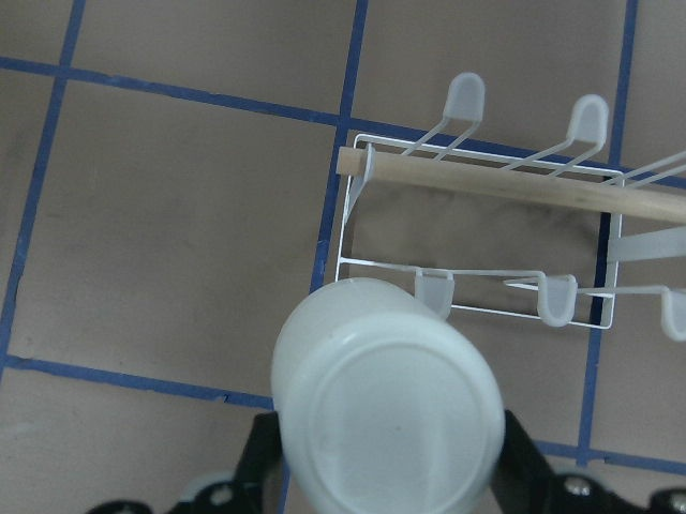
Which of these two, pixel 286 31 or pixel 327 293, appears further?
pixel 286 31

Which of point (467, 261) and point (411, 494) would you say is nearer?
point (411, 494)

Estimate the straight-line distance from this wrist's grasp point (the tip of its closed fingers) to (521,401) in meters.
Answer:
0.289

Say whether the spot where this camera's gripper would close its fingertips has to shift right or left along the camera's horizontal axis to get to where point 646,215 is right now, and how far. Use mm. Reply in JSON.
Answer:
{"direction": "right", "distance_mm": 139}

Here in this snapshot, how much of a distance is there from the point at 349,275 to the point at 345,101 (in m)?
0.147

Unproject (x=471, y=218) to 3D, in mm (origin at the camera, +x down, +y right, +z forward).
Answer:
(-32, 105, 416)

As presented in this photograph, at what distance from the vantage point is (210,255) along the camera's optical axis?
406 mm

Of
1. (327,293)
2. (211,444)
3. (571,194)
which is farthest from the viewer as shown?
(211,444)

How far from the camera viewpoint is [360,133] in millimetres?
418

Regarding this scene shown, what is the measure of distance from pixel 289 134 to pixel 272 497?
0.324 metres

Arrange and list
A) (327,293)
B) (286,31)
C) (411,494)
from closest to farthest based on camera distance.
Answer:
1. (411,494)
2. (327,293)
3. (286,31)

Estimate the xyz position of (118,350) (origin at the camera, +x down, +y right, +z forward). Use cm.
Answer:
(7.5, -18.1, 39.8)

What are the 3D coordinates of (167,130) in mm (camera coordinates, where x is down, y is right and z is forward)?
(-105, -147, 412)

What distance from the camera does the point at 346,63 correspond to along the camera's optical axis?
1.385 feet

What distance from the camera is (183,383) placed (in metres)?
0.398

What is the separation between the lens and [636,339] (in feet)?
1.367

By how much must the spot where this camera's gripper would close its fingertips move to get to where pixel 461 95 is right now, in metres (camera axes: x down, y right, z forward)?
(-0.142, 0.049, 0.099)

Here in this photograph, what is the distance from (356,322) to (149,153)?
1.107 ft

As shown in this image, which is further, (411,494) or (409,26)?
(409,26)

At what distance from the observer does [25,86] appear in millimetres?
409

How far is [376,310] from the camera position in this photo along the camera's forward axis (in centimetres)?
14.0

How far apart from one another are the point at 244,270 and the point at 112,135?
15.6 cm

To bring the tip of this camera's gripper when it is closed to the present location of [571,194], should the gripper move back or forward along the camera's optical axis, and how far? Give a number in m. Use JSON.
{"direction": "forward", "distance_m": 0.082}

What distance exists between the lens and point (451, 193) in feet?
1.368

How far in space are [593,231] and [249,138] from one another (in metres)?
0.299

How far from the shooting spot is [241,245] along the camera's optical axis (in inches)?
16.05

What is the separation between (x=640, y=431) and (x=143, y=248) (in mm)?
436
